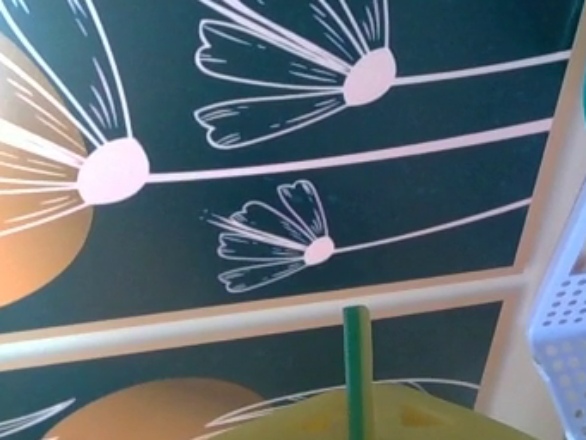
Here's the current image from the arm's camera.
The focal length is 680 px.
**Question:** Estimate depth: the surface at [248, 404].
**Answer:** ~0.631 m

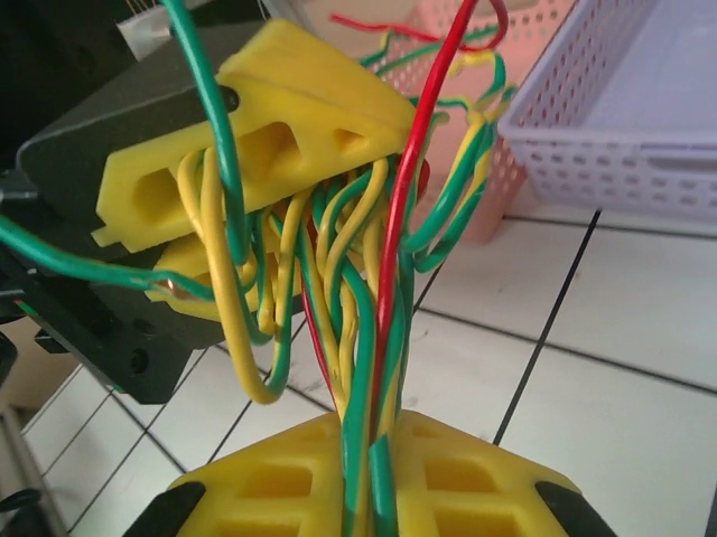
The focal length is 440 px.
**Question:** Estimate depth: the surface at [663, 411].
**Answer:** ~0.227 m

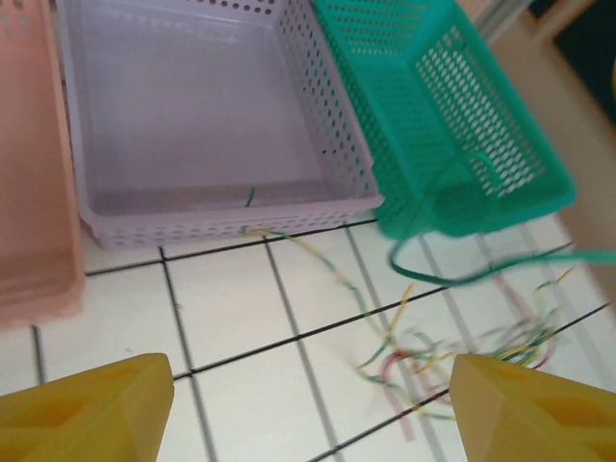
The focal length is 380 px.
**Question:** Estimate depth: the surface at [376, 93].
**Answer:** ~0.556 m

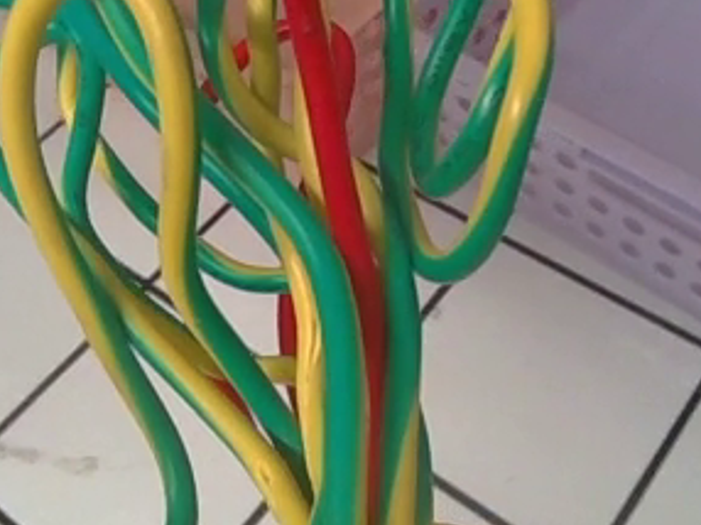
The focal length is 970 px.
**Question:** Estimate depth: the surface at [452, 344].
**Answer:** ~0.365 m

